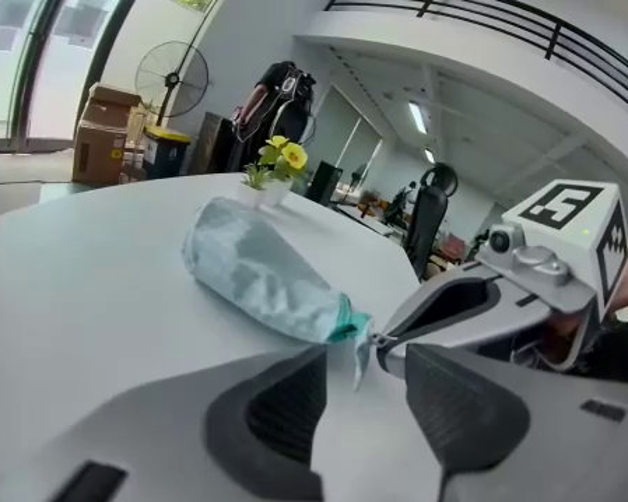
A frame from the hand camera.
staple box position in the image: no staple box visible
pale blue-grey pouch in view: yes
